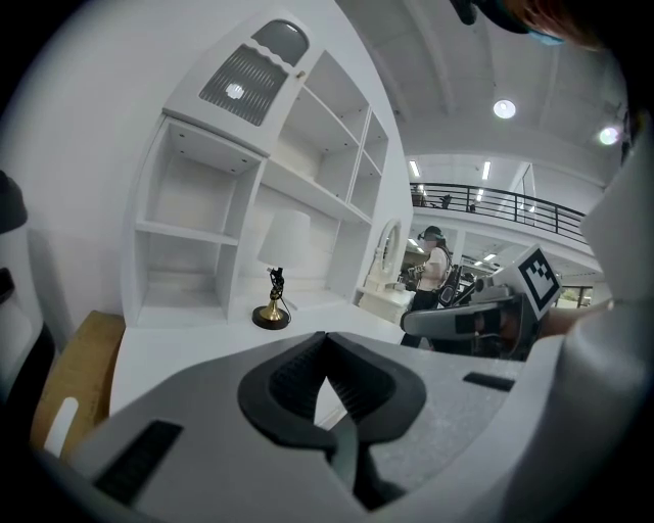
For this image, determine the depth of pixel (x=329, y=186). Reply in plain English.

The depth of pixel (x=329, y=186) is 72.6 centimeters.

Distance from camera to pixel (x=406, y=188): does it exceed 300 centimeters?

nope

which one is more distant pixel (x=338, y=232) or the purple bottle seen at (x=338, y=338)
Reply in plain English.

I don't see a purple bottle.

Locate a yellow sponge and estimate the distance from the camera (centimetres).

I can't see the yellow sponge here.

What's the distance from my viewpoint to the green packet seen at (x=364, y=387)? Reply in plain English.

The camera can't see the green packet from here.

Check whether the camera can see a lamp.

yep

